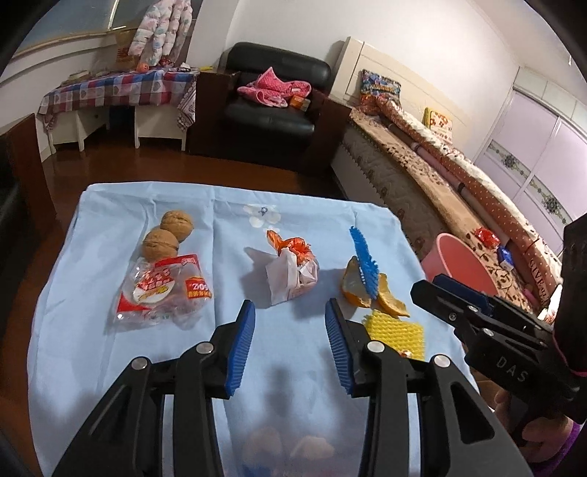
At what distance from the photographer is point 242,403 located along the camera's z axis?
0.146 meters

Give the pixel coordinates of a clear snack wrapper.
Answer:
(165, 290)

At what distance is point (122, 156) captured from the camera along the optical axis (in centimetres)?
106.5

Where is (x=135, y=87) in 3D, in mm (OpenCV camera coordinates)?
(-895, -926, 804)

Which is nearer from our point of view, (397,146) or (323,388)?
(323,388)

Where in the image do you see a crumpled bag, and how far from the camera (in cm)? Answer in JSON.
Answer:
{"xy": [294, 275], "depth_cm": 20.3}

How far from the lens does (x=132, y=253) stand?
19.5 cm

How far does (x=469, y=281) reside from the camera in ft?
1.319

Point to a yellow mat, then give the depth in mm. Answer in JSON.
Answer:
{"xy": [396, 332], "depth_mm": 222}

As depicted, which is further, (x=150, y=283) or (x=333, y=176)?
(x=333, y=176)

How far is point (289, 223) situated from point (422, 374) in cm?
25.1

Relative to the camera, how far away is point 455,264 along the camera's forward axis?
1.362 feet

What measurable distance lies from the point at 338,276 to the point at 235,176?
110.9cm

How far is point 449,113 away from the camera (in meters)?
1.619

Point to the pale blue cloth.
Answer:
[92, 330]

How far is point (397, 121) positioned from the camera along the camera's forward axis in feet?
3.772

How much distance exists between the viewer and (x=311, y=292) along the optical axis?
0.242 meters

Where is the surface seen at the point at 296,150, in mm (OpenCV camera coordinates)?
(26, -604, 1290)

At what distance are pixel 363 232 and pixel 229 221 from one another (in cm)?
20.2

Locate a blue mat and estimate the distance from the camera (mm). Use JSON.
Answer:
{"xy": [363, 262], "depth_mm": 211}

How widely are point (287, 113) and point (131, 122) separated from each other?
4.165ft

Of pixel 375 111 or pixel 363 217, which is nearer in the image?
pixel 363 217
